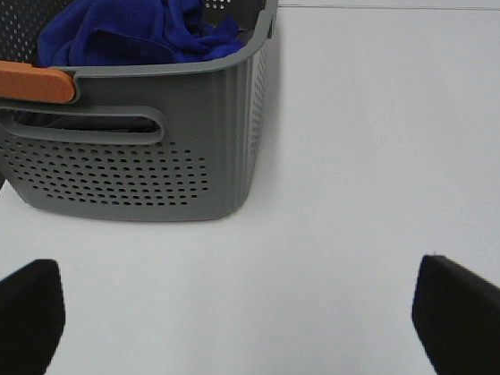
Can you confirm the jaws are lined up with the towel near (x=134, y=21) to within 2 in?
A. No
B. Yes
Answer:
A. No
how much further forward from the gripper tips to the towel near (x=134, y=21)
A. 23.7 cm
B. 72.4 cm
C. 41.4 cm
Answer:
C. 41.4 cm
